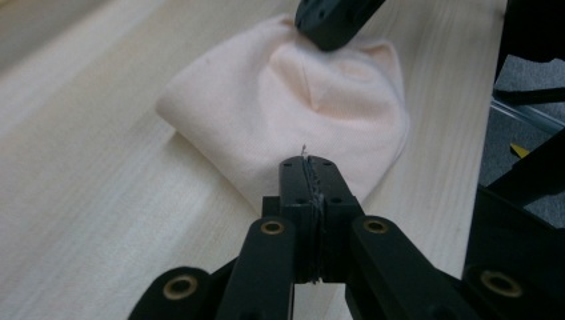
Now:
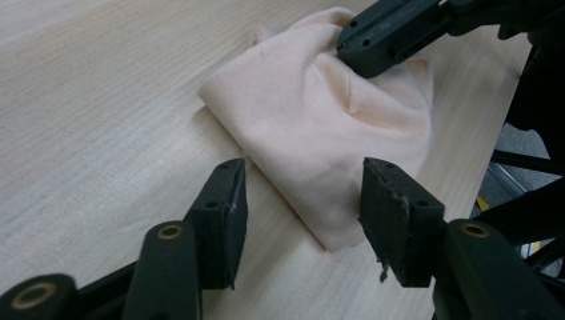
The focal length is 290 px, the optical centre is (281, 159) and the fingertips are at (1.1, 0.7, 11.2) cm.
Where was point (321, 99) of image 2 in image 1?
[280, 100]
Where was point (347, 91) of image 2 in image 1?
[305, 88]
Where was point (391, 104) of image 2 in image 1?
[353, 94]
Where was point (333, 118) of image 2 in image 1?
[296, 116]
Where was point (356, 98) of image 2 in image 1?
[315, 94]
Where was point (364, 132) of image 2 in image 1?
[330, 127]
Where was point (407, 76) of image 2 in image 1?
[372, 64]
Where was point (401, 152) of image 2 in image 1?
[370, 143]
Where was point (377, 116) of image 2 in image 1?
[341, 109]
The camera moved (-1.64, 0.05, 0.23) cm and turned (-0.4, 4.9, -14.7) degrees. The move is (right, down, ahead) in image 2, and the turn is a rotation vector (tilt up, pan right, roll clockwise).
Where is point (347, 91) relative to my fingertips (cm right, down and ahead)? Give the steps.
Match in image 1: (305, 88)
Lens distortion: small
With the camera's turn undone = (305, 88) rotated by (0.4, -4.9, 14.7) degrees = (298, 92)
Disparity in x = 298 - 347 = -49 px
Pixels from centre = 298 - 281 = 17 px
Depth = (focal length · move right - pixels from centre · move ahead) / disparity = (290 · (-1.64) - 17 · 0.23) / (-49) = (-475.6 - 3.91) / (-49) = -479.51 / (-49) = 9.8 cm
Right of the camera = (x - centre x) · depth / focal length = (347 - 281) · 9.8 / 290 = 2.2 cm
Down from the camera = (y - centre y) · depth / focal length = (91 - 159) · 9.8 / 290 = -2.3 cm
Offset = (right, down, depth) - fingertips = (2.2, -2.3, 9.8) - (1.1, 0.7, 11.2) = (1.1, -3.0, -1.4) cm
Is that point where the fingertips would close? no
